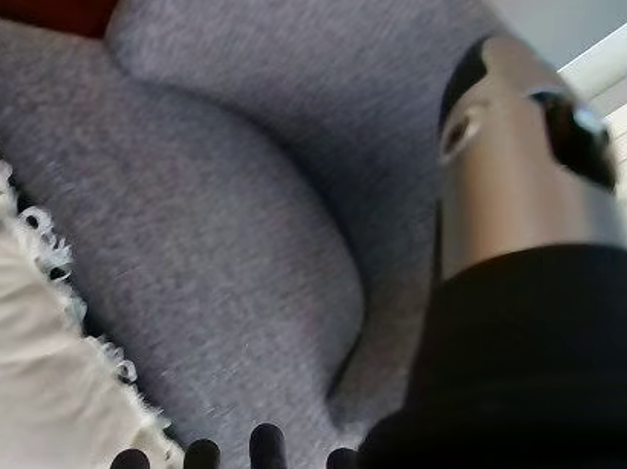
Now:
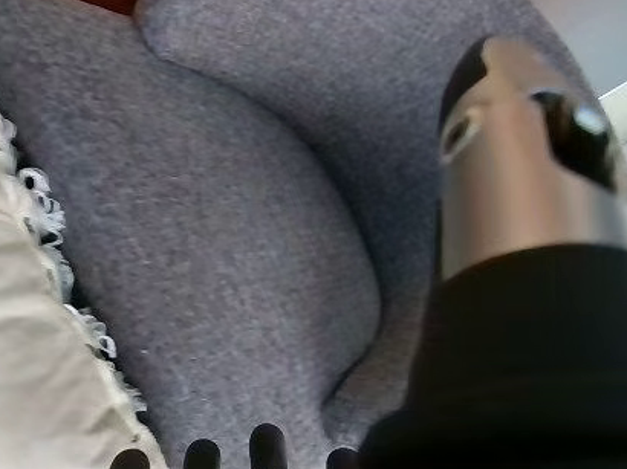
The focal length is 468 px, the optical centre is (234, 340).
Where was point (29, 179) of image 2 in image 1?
[32, 218]
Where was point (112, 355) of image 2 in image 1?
[133, 378]
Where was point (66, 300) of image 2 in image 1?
[84, 332]
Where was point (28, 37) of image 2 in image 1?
[14, 78]
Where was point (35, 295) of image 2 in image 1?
[60, 333]
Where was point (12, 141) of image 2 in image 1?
[10, 181]
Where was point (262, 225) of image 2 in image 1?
[252, 234]
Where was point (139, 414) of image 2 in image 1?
[166, 430]
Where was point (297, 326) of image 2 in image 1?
[296, 327]
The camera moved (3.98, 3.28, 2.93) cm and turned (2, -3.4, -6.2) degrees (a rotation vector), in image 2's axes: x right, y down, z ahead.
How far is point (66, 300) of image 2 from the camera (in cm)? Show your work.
In image 1: (84, 332)
Lens distortion: small
Without the rotation = (84, 332) rotated by (-2, 3.4, 6.2) degrees = (115, 334)
Parallax in x = 115 − 66 = 49 px
Pixels from centre = 115 − 234 = -119 px
Depth = (focal length × move right − pixels from centre × move ahead) ÷ parallax = (468 × 3.98 − (-119) × 2.93) ÷ 49 = (1862.64 − (-348.67)) ÷ 49 = 2211.31 ÷ 49 = 45.1 cm
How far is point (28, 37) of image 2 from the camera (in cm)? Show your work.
In image 1: (14, 78)
Lens distortion: small
Without the rotation = (14, 78) rotated by (-2, 3.4, 6.2) degrees = (78, 85)
Parallax in x = 78 − 28 = 50 px
Pixels from centre = 78 − 234 = -156 px
Depth = (focal length × move right − pixels from centre × move ahead) ÷ parallax = (468 × 3.98 − (-156) × 2.93) ÷ 50 = (1862.64 − (-457.08)) ÷ 50 = 2319.72 ÷ 50 = 46.4 cm
